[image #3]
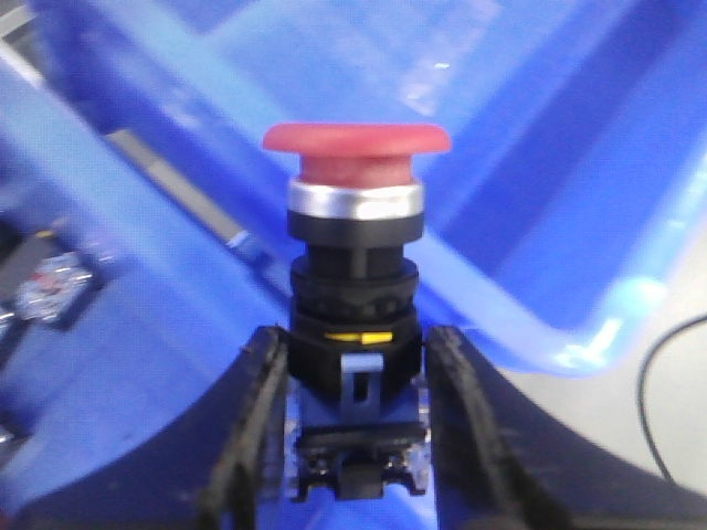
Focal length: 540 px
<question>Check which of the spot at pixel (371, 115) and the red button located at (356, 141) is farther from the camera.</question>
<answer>spot at pixel (371, 115)</answer>
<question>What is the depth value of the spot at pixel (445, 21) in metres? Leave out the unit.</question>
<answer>0.453</answer>
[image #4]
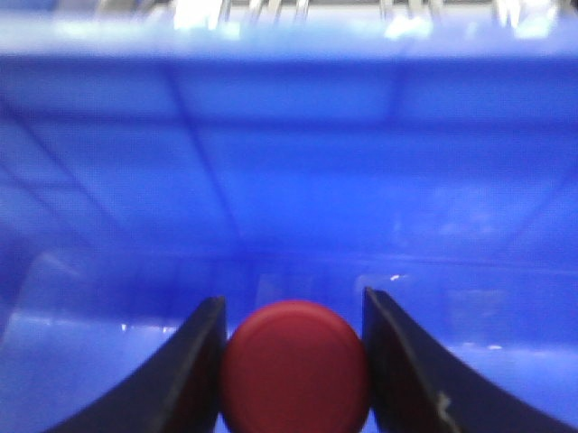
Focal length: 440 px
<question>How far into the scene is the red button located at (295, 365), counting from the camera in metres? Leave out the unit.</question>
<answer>0.099</answer>
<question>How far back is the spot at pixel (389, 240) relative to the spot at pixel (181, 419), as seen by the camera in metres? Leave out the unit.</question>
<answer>0.131</answer>
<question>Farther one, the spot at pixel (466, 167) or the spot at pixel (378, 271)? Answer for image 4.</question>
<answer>spot at pixel (378, 271)</answer>
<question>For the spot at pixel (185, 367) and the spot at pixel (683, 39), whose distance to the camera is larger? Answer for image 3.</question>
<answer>spot at pixel (683, 39)</answer>
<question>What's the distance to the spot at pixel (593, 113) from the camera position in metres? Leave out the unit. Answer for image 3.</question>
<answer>0.439</answer>
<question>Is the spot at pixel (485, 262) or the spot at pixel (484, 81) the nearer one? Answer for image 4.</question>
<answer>spot at pixel (484, 81)</answer>
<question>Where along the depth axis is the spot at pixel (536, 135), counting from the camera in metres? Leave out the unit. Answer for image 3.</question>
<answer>0.423</answer>
